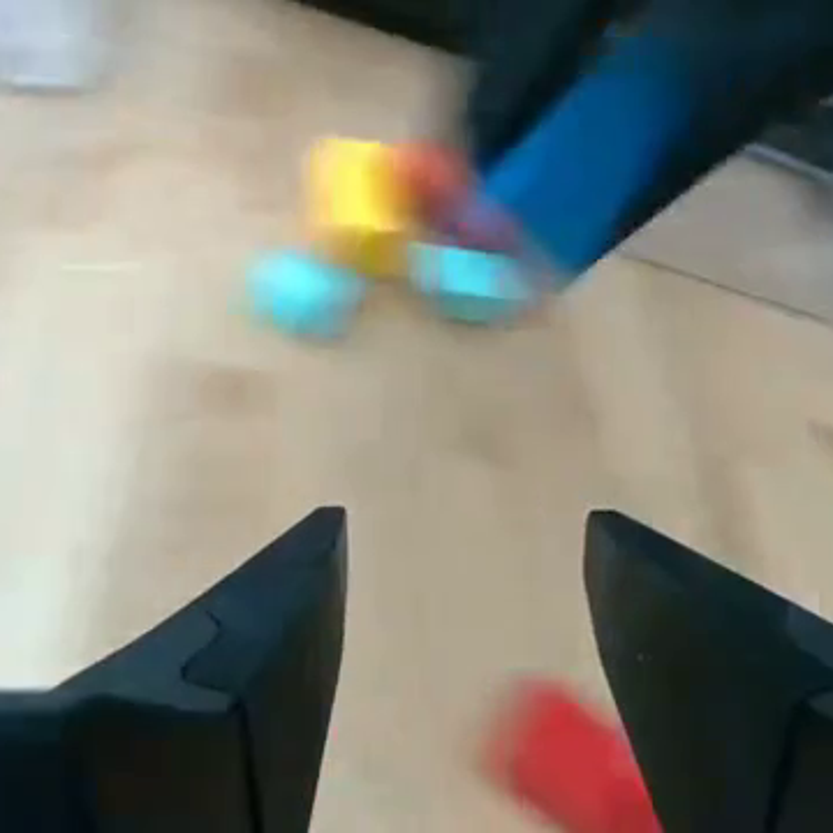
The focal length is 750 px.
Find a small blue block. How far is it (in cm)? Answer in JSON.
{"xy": [304, 290], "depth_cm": 29.1}
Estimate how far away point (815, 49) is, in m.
0.129
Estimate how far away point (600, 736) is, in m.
0.220
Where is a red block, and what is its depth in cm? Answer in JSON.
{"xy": [561, 760], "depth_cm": 21.3}
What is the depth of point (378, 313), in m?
0.318
